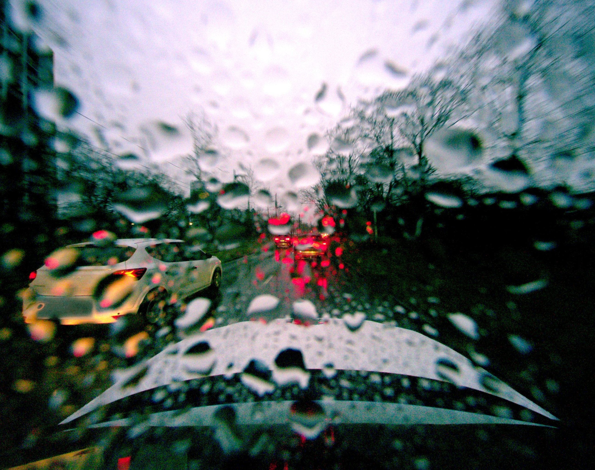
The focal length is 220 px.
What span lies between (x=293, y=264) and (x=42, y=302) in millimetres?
9130

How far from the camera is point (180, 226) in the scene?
52446 mm

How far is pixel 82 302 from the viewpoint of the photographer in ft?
8.84

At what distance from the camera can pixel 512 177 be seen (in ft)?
40.0

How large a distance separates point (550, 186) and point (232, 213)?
42.0m

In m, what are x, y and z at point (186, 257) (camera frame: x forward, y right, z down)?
(4.87, -2.52, 0.52)

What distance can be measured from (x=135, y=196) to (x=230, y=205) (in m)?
15.2

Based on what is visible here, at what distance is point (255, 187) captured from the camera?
21.9 meters

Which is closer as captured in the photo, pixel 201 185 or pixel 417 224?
pixel 201 185

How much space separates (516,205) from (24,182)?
66811 mm

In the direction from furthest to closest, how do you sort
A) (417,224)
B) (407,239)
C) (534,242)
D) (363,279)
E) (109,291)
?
1. (417,224)
2. (407,239)
3. (534,242)
4. (363,279)
5. (109,291)

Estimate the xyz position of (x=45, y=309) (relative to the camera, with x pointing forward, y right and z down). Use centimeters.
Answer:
(257, -296, 87)

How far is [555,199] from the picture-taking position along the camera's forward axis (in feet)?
26.2

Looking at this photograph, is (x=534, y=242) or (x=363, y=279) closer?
(x=363, y=279)

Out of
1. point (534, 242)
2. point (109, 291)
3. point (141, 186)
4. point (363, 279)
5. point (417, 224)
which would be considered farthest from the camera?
point (141, 186)

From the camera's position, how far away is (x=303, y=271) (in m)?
11.3

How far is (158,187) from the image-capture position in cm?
2235

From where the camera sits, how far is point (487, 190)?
10651 mm

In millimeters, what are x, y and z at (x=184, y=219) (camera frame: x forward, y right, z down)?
(57966, -30449, -3535)

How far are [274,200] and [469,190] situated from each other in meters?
24.9

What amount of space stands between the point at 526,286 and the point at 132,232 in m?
44.2

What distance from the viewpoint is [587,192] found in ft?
24.4

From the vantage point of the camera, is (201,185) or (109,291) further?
(201,185)
